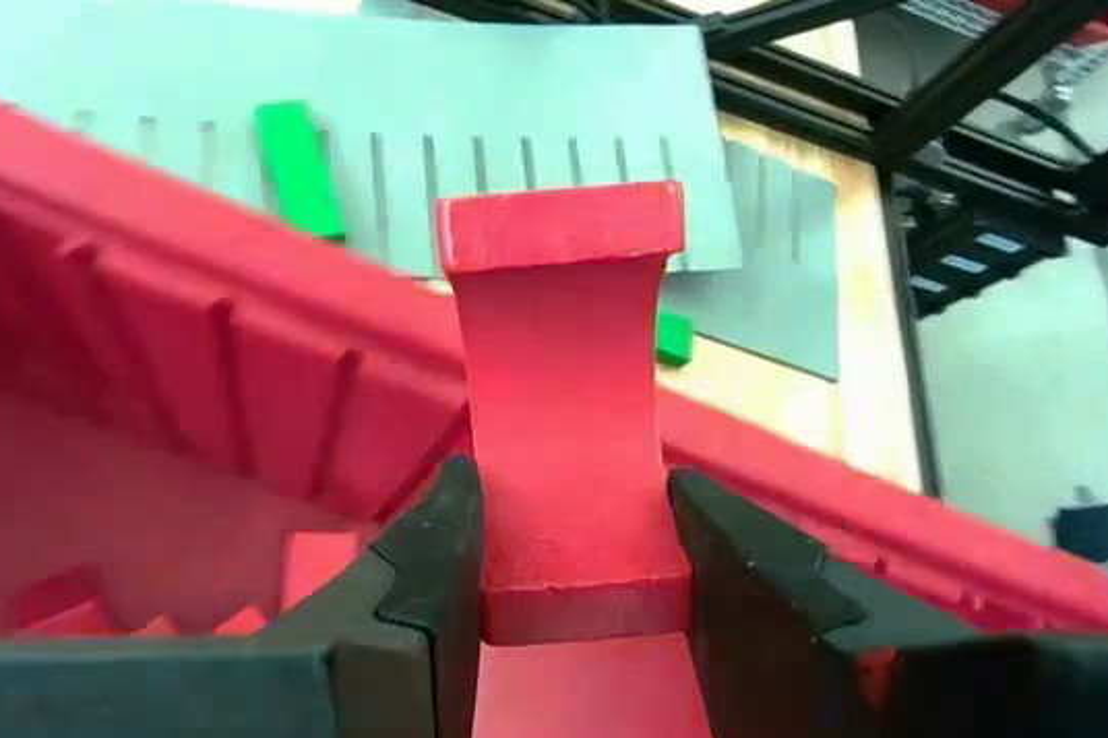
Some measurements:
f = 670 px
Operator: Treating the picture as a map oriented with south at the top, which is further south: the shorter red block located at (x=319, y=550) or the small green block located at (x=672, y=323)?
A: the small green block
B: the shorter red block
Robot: A
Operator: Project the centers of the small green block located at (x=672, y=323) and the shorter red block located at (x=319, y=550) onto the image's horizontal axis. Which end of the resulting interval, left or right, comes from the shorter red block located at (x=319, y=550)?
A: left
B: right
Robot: A
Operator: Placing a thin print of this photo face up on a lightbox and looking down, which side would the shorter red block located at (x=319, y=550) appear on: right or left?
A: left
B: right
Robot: A
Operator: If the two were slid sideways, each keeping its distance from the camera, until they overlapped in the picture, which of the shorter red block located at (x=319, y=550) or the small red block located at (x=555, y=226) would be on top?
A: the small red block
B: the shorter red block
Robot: A
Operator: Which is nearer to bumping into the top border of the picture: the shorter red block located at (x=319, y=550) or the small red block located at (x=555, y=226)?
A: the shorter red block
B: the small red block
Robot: B
